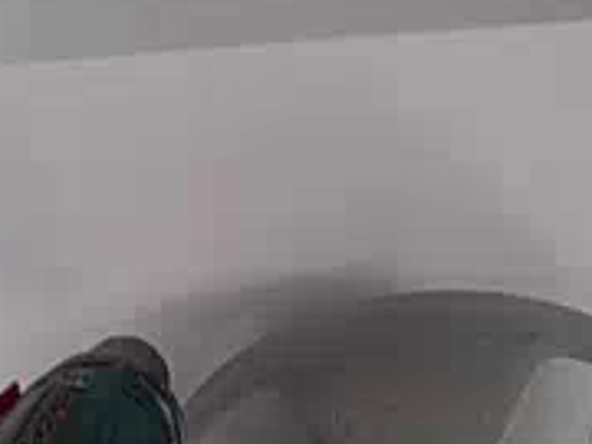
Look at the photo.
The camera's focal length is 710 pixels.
The point at (508, 314) and the point at (521, 235) differ in depth, and the closer of them is the point at (508, 314).
Seen from the camera, the point at (370, 93) lies at a depth of 31.6 cm.
The point at (560, 67) lies at roughly 32.6 cm from the camera.
The segment joining the point at (370, 93) and the point at (521, 235) has a length of 10.3 cm.
The depth of the point at (254, 202) is 32.8 cm.
The estimated depth of the point at (587, 393) from the camera is 40.5 cm.
Going straight from the point at (560, 277) to the point at (587, 393) covers 7.4 cm.
The camera's distance to the point at (560, 277) comes out to 37.3 cm.
